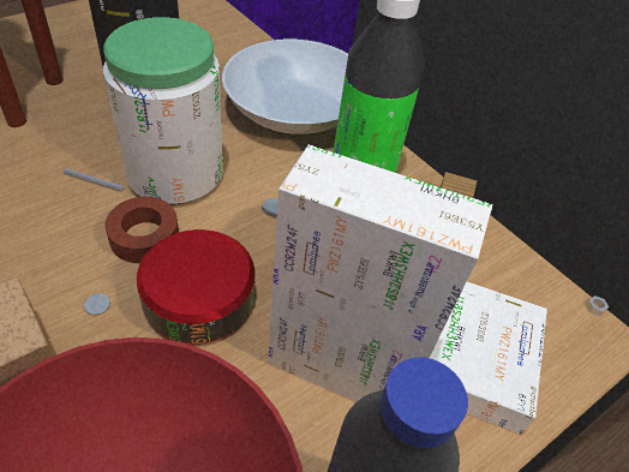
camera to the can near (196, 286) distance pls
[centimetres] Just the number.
39.0

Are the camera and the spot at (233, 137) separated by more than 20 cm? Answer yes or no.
Yes

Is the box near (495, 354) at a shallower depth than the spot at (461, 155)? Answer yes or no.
Yes

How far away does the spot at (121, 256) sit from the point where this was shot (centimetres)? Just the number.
43.9

